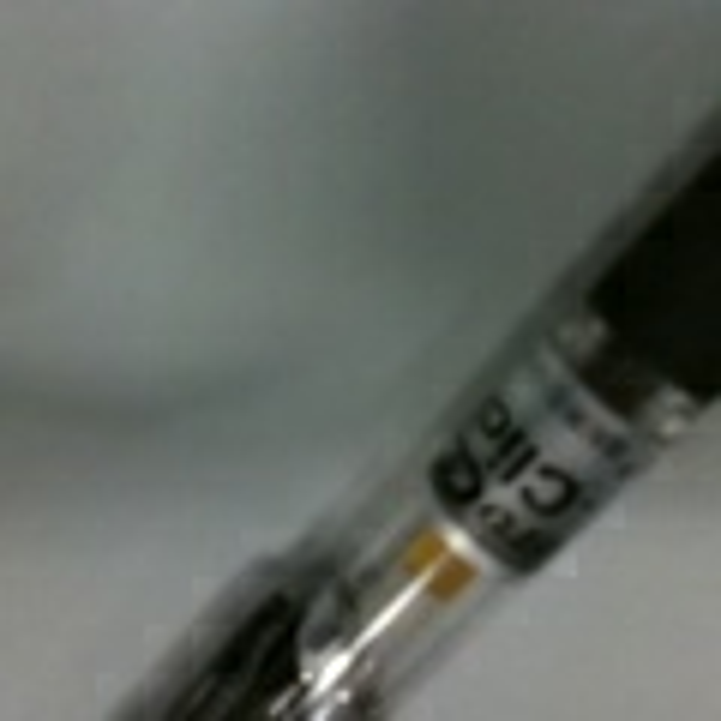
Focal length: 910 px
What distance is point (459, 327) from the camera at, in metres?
0.072 m.

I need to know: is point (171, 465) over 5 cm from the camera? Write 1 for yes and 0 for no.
1

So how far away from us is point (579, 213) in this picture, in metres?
Looks like 0.068 m.

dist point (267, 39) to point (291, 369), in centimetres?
Roughly 2.5 cm.

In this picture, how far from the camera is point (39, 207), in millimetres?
70 mm from the camera.

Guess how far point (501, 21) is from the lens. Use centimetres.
About 6.3 cm from the camera.

